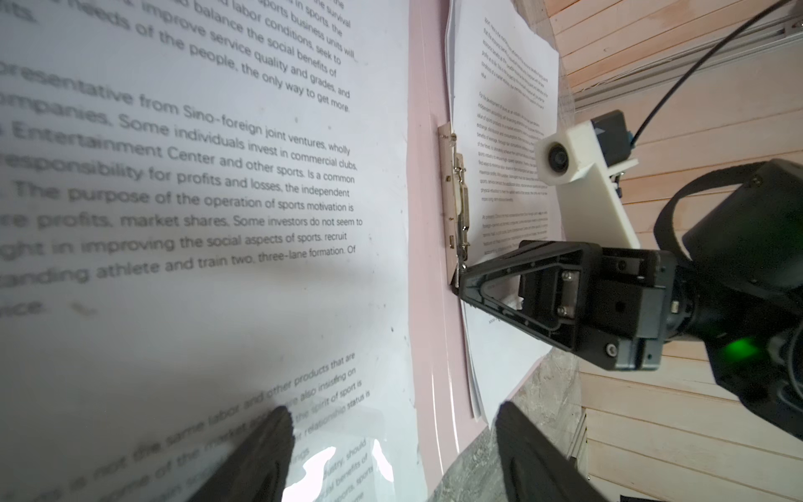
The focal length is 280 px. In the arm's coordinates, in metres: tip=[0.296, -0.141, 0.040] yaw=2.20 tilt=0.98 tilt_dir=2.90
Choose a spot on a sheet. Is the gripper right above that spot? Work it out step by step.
Sheet: at (204, 126)
Spot straight below the gripper: (334, 398)
Error right in the image: about -0.051 m
Error up in the image: about 0.085 m
Image right, in the arm's axes = (cos(yaw), sin(yaw)) = (cos(2.20), sin(2.20)) = (-0.589, 0.808)
Image up, in the arm's axes = (-sin(yaw), cos(yaw)) = (-0.808, -0.589)
Move = error right * image right + error up * image up = -0.051 * (-0.589, 0.808) + 0.085 * (-0.808, -0.589) = (-0.039, -0.091) m
New position = tip + move = (0.296, -0.141) + (-0.039, -0.091) = (0.257, -0.232) m
Distance to move = sqrt((-0.039)^2 + (-0.091)^2) = 0.099 m
Lined up (within 0.02 m)? 0.099 >= 0.02, so no
